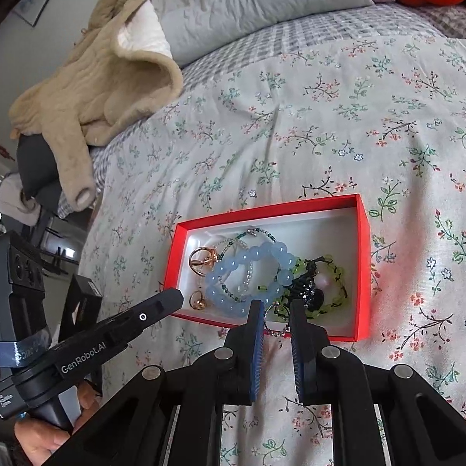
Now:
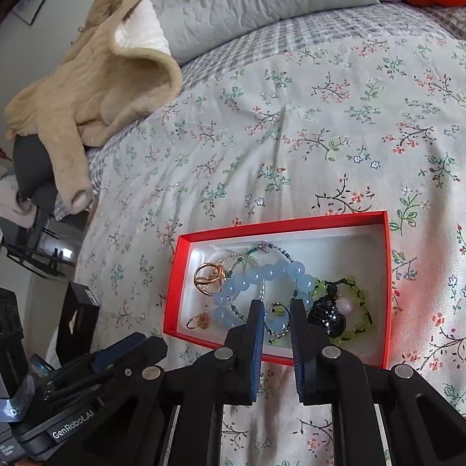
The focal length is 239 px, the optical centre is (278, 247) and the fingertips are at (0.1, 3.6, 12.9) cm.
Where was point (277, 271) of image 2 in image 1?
[262, 252]
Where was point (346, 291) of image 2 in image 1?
[324, 268]
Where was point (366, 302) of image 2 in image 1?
[342, 278]
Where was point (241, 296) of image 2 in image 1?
[231, 276]
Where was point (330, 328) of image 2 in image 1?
[309, 302]
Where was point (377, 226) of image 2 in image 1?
[352, 208]
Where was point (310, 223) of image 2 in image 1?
[293, 208]
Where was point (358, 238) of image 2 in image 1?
[336, 219]
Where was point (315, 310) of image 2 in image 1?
[294, 285]
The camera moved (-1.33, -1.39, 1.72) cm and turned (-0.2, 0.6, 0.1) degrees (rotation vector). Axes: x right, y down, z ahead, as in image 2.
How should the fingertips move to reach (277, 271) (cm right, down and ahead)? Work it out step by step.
In image 1: (262, 252)
Lens distortion: small
Without the rotation = (262, 252) rotated by (0.2, -0.6, -0.1) degrees = (259, 251)
Disparity in y = 251 - 271 = -20 px
Pixels from centre = 251 - 247 = 4 px
Depth = (focal length × move down - pixels from centre × move ahead) / disparity = (239 × (-1.39) - 4 × 1.72) / (-20) = (-332.21 - 6.88) / (-20) = -339.09 / (-20) = 17.0 cm
Right of the camera = (x - centre x) × depth / focal length = (277 - 278) × 17.0 / 239 = -0.1 cm
Down from the camera = (y - centre y) × depth / focal length = (271 - 247) × 17.0 / 239 = 1.7 cm
From the fingertips = (right, down, depth) - fingertips = (-0.1, 1.7, 17.0) - (0.1, 3.6, 12.9) = (-0.2, -1.9, 4.1) cm
Between the fingers? no
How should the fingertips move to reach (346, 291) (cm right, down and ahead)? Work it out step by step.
In image 1: (324, 268)
Lens distortion: too large to triangulate
Estimated depth ≈ 14.5 cm
Right of the camera ≈ 4.3 cm
Down from the camera ≈ 2.8 cm
From the fingertips = (right, down, depth) - fingertips = (4.3, 2.8, 14.5) - (0.1, 3.6, 12.9) = (4.2, -0.8, 1.6) cm
Between the fingers? no
